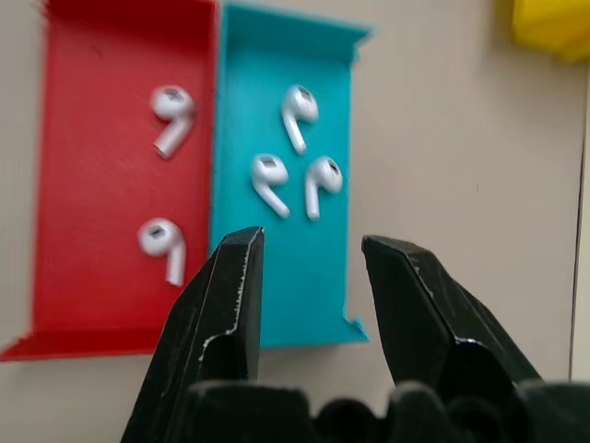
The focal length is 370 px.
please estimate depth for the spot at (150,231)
That's 6.5 inches.

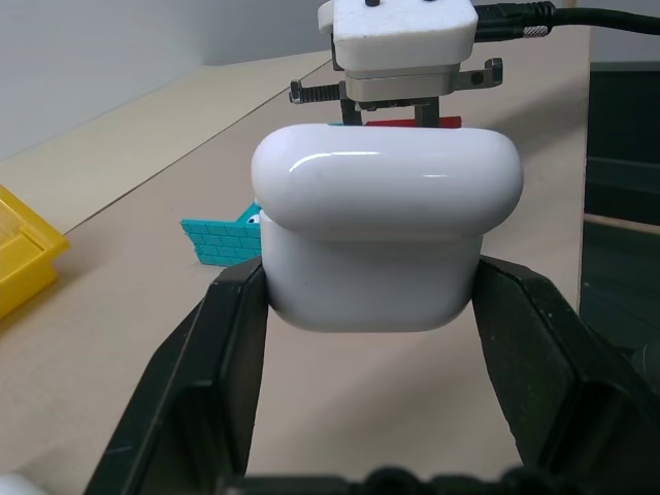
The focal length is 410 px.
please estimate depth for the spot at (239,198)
That's 12.8 inches.

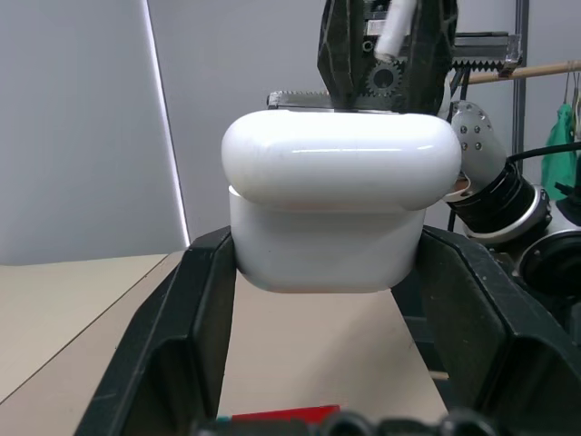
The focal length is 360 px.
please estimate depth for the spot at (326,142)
That's 2.8 inches.

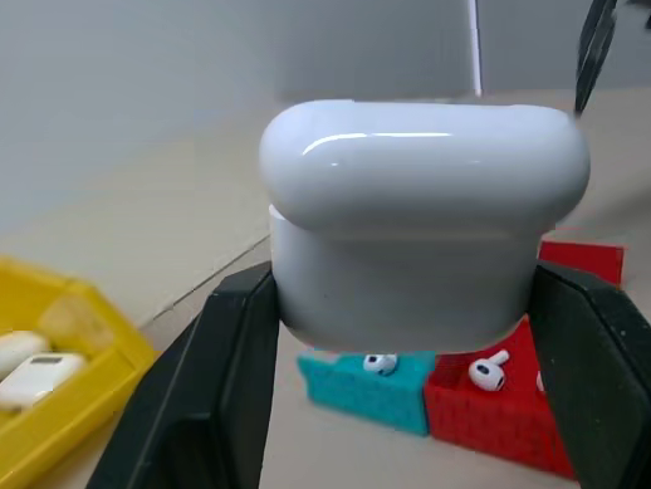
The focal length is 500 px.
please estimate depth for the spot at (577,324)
That's 3.0 inches.

